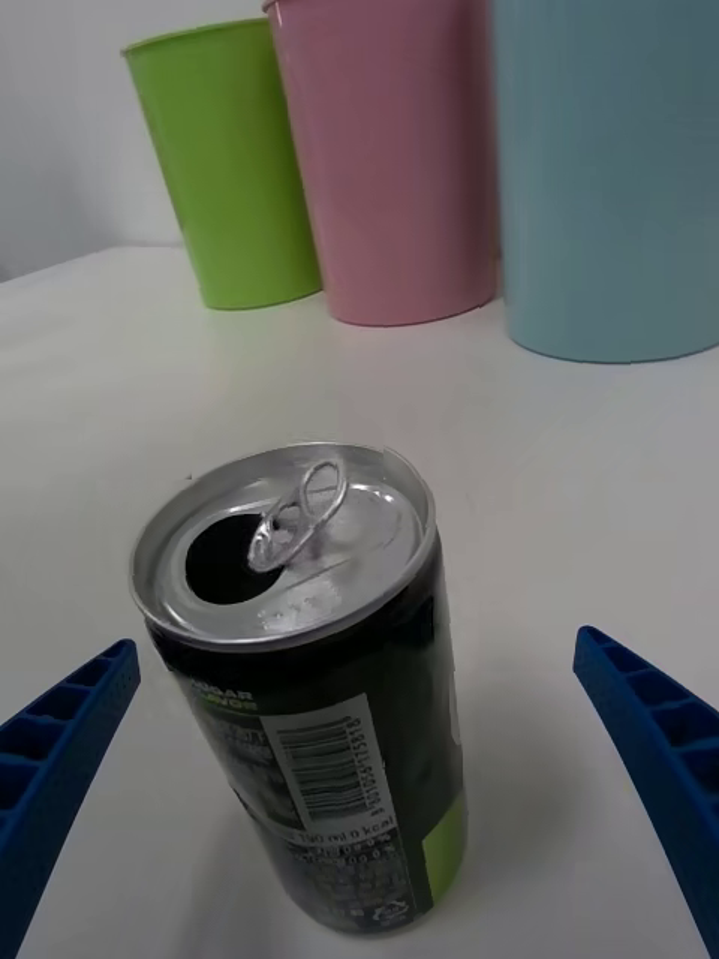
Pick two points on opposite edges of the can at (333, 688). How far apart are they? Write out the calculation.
Actual size ≈ 4.7 cm
Endpoints: (189, 703), (453, 676)
Size in the image = √((453 − 189)² + (703 − 676)²) = 265 px
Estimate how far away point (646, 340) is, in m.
0.349
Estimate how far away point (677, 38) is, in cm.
26.8
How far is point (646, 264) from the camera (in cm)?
32.6
